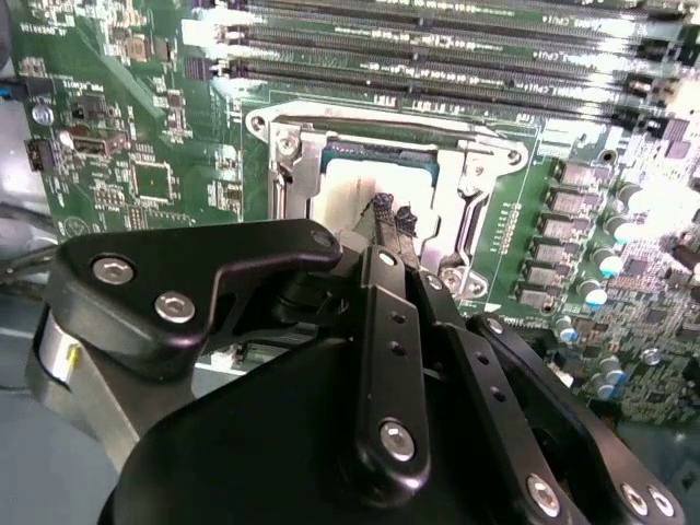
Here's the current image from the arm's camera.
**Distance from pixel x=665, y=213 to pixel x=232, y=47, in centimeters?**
16.6 cm.

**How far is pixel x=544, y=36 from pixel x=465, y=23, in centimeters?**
2.5 cm.

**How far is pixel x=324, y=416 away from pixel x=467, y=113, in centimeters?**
11.8 cm.

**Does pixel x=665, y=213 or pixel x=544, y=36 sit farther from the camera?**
Pixel x=665, y=213.

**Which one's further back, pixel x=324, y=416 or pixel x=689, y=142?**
Pixel x=689, y=142.

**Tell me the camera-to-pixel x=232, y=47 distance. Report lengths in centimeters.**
14.6 cm.

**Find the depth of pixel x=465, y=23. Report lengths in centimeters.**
13.6 cm.

